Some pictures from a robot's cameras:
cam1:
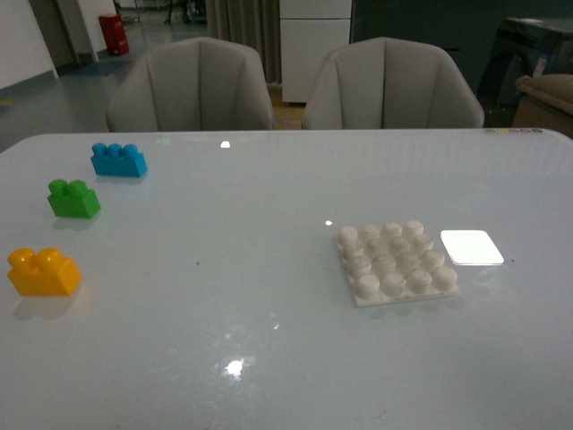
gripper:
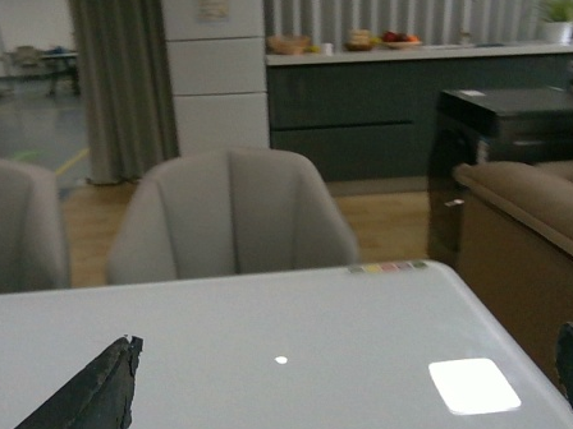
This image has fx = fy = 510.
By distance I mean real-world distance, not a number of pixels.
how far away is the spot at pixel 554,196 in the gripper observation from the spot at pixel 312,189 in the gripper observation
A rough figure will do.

65cm

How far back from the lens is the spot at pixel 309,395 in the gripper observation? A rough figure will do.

59cm

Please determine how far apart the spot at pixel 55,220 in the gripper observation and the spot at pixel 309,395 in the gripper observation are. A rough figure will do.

60cm

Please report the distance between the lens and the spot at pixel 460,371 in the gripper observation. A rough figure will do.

62cm

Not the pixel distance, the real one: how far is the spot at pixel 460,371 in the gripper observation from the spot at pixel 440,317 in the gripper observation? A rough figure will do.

12cm

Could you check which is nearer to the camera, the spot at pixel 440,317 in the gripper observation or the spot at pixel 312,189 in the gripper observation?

the spot at pixel 440,317 in the gripper observation

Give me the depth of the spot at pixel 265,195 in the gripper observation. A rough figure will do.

94cm

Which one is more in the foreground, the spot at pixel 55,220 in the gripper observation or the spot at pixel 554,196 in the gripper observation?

the spot at pixel 55,220 in the gripper observation

